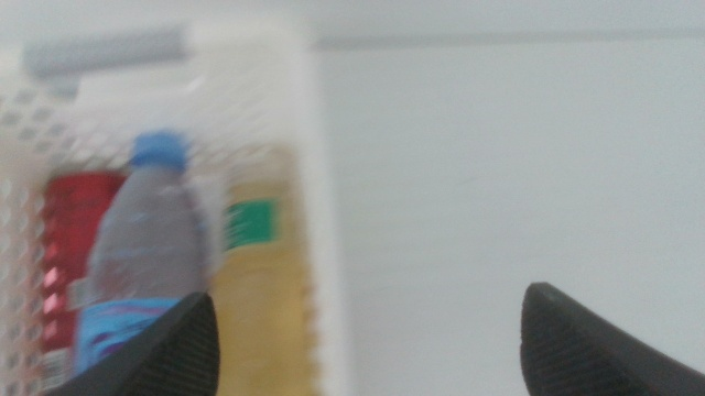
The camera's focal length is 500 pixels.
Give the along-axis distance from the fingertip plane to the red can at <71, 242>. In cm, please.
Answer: 18.3 centimeters.
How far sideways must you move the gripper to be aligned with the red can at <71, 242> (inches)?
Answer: Left: 7.1 inches.
